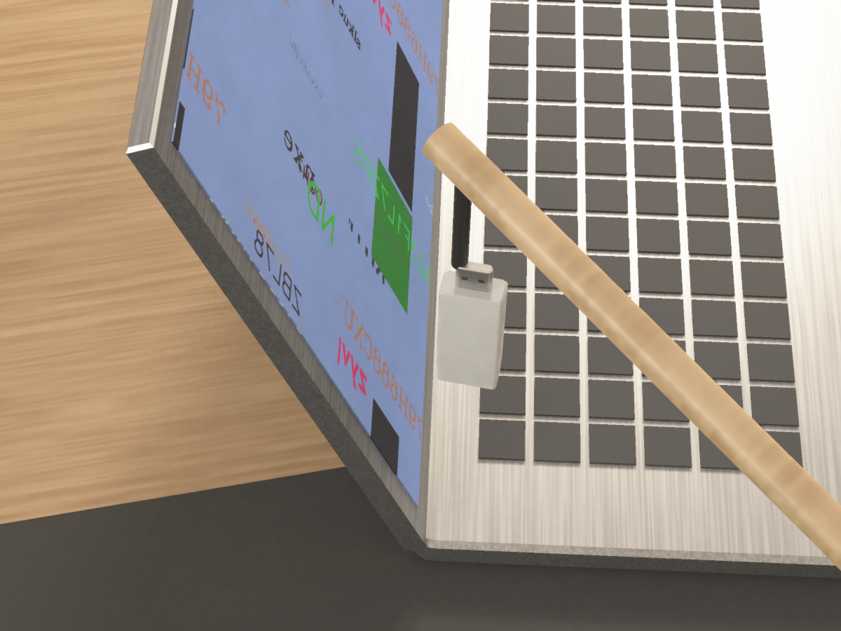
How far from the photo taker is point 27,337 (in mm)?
728

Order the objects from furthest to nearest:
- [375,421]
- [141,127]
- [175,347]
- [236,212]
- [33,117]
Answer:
[33,117] > [175,347] > [375,421] > [236,212] > [141,127]

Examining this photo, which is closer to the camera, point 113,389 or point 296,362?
point 296,362

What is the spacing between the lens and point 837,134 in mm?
781

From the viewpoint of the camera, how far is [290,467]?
695 mm

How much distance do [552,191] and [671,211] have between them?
0.045 m

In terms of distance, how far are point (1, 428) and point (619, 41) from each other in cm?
29.3

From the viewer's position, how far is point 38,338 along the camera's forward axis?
728mm

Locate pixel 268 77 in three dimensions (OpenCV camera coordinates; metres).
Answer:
(-0.046, -0.072, 0.603)

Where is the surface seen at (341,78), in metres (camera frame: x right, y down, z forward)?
(-0.026, -0.079, 0.669)

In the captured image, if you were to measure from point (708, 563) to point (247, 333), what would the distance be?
0.188 m

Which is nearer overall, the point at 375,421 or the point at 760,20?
the point at 375,421

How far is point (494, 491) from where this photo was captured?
67.6cm

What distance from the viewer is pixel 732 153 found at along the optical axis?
773mm

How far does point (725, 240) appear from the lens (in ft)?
2.444

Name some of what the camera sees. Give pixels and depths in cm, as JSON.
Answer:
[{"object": "laptop", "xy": [617, 160], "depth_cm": 76.9}]

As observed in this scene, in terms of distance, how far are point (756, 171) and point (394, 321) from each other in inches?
6.91

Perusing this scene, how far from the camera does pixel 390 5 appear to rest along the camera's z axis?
29.09 inches
